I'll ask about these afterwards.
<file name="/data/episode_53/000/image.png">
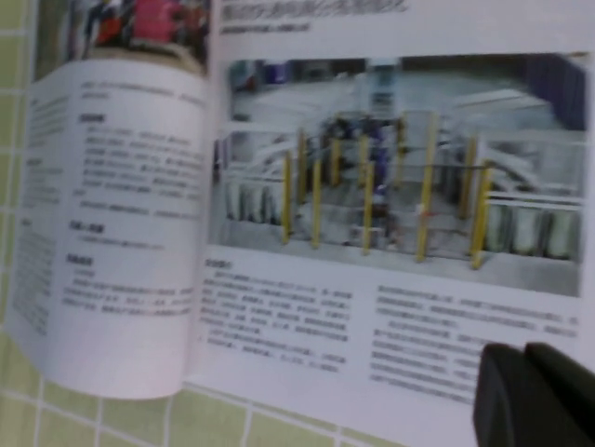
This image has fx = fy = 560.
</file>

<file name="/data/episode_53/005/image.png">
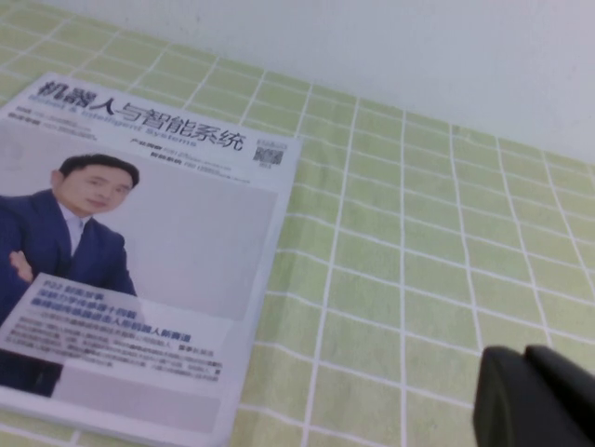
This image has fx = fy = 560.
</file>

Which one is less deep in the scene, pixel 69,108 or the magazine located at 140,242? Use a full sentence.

Of pixel 69,108 and the magazine located at 140,242, nearest the camera position is the magazine located at 140,242.

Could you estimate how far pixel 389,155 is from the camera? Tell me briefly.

Along the camera's viewing axis, pixel 389,155 is 49.7 cm out.

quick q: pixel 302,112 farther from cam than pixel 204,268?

yes

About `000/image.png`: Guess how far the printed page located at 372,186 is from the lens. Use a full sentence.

The camera's distance to the printed page located at 372,186 comes out to 27.0 cm.

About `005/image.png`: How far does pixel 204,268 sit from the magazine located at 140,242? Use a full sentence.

Measured in 3D, the distance from the magazine located at 140,242 to pixel 204,268 is 4.1 cm.

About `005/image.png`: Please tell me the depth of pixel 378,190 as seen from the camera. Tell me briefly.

From the lens, pixel 378,190 is about 44.8 cm away.

